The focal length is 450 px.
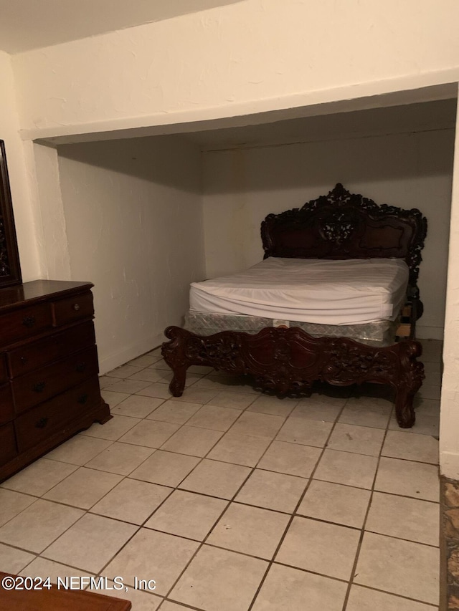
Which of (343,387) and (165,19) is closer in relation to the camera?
(165,19)

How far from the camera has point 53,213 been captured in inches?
127

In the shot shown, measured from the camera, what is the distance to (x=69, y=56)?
2.71 meters

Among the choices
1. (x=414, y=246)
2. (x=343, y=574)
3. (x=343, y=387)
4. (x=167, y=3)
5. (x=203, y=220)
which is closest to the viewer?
(x=343, y=574)

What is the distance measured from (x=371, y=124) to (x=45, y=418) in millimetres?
3927

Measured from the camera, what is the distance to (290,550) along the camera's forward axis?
1.84 meters

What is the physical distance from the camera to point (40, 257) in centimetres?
316

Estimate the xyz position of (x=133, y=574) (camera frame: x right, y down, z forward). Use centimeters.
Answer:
(-38, 105, 176)

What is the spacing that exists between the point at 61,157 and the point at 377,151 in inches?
124

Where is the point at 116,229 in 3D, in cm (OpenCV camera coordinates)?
(-102, -69, 406)

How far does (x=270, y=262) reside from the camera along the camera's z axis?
4789 mm

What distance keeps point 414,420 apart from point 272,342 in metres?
1.00

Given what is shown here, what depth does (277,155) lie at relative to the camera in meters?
5.17

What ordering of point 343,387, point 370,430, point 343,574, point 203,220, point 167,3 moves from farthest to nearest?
point 203,220 > point 343,387 > point 370,430 > point 167,3 > point 343,574

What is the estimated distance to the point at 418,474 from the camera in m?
2.31

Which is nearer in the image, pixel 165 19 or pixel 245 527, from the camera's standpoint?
pixel 245 527

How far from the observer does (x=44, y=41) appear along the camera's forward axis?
8.82 feet

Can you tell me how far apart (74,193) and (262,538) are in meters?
2.83

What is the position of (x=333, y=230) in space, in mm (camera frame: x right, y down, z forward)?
(1121, -815, 4867)

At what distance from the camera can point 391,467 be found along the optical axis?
7.81 ft

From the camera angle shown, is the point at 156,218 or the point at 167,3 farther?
the point at 156,218

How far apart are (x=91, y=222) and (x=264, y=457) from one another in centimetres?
238

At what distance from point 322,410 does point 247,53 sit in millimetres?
2228
